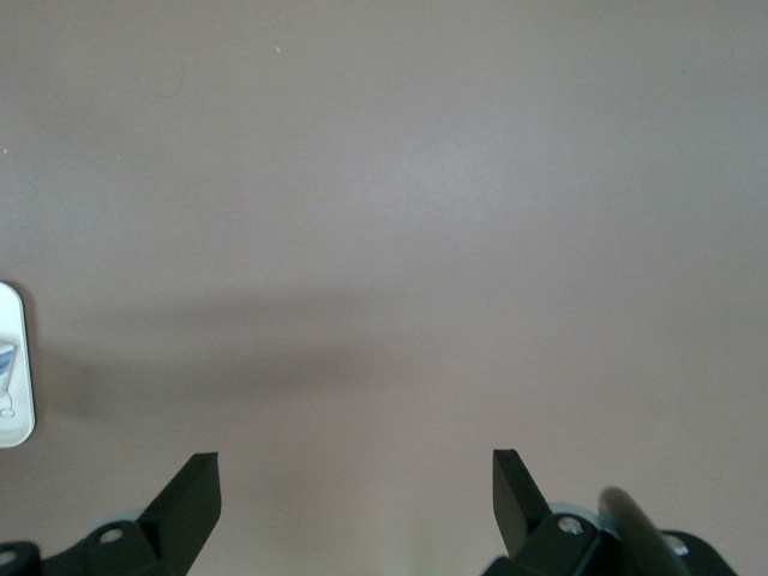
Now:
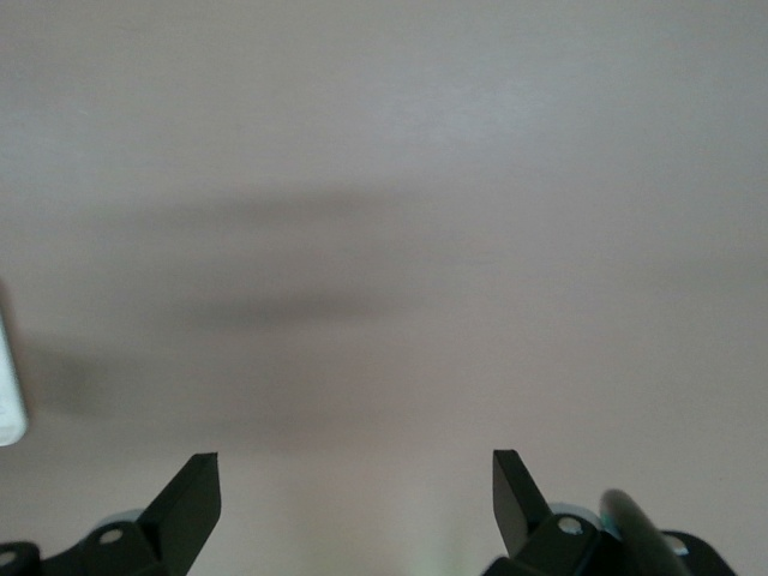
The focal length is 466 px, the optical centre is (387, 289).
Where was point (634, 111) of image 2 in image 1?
[544, 154]
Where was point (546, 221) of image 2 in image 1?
[484, 239]
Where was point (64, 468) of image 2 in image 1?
[63, 470]
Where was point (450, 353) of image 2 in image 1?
[412, 351]
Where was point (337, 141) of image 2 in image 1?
[317, 177]
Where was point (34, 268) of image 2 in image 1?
[58, 282]
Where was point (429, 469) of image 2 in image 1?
[397, 461]
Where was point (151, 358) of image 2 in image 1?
[154, 361]
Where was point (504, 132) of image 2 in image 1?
[447, 170]
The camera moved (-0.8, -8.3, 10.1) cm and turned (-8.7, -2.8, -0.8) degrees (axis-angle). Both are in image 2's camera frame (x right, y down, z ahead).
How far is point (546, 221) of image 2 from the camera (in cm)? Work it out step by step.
Match in image 1: (484, 239)
Lens distortion: small
With the camera's turn undone = (484, 239) rotated by (8.7, 2.8, 0.8) degrees = (512, 166)
Parallax in y = 166 − 221 = -55 px
Pixels from centre = 166 − 289 = -123 px
Depth = (focal length × move down − pixels from centre × move ahead) ÷ parallax = (466 × (-8.3) − (-123) × 10.1) ÷ (-55) = (-3867.8 − (-1242.3)) ÷ (-55) = -2625.5 ÷ (-55) = 47.7 cm
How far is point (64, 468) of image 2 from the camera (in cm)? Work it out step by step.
Match in image 1: (63, 470)
Lens distortion: small
With the camera's turn undone = (63, 470) rotated by (8.7, 2.8, 0.8) degrees = (107, 384)
Parallax in y = 384 − 468 = -84 px
Pixels from centre = 384 − 289 = 95 px
Depth = (focal length × move down − pixels from centre × move ahead) ÷ parallax = (466 × (-8.3) − 95 × 10.1) ÷ (-84) = (-3867.8 − 959.5) ÷ (-84) = -4827.3 ÷ (-84) = 57.5 cm
